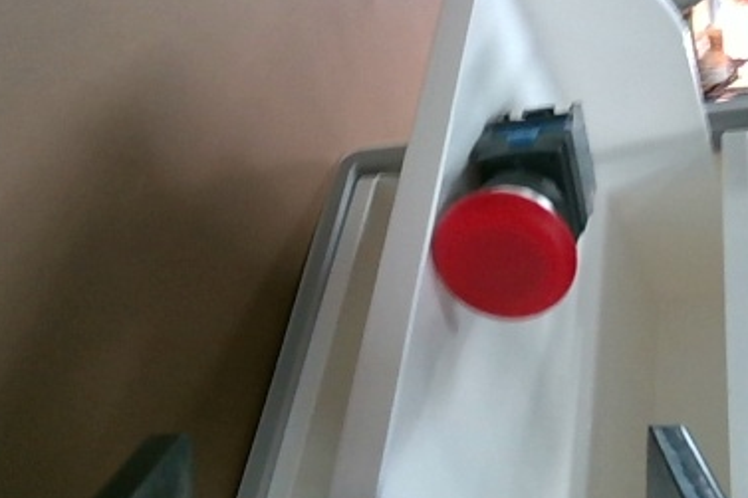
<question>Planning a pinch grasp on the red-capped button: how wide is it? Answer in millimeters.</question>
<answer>36 mm</answer>
